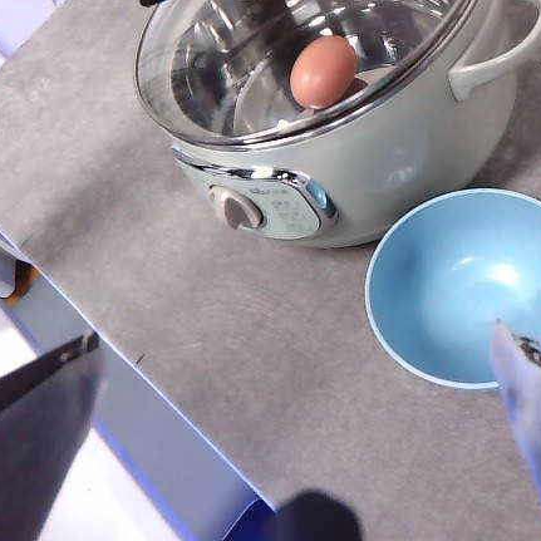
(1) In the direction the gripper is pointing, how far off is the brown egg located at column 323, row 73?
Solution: 11.9 inches more.
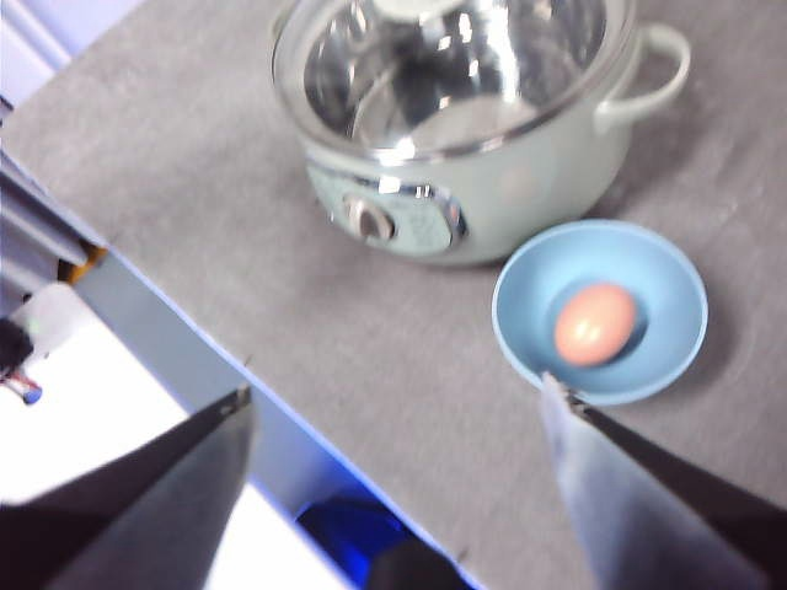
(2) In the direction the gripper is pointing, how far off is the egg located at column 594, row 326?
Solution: 7.8 inches more.
